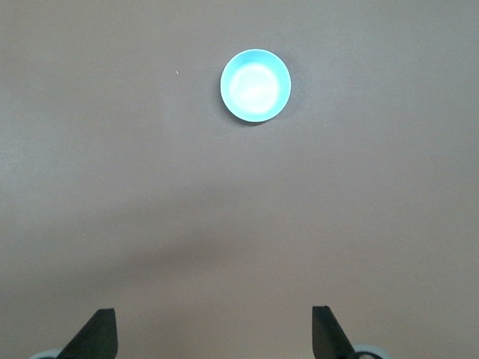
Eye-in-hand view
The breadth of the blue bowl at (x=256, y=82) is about 121 mm.
